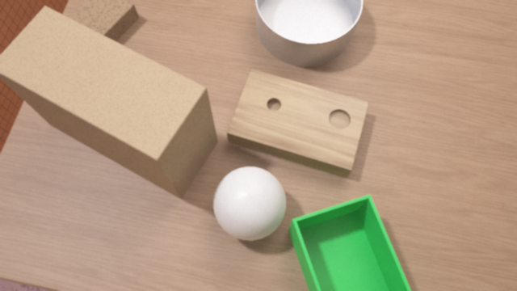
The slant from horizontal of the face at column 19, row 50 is 0 deg.
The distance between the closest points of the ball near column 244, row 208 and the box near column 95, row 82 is 32 mm.
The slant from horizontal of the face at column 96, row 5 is 0 deg.
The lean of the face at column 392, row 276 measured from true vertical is 0 deg.
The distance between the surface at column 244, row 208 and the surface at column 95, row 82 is 158 mm.
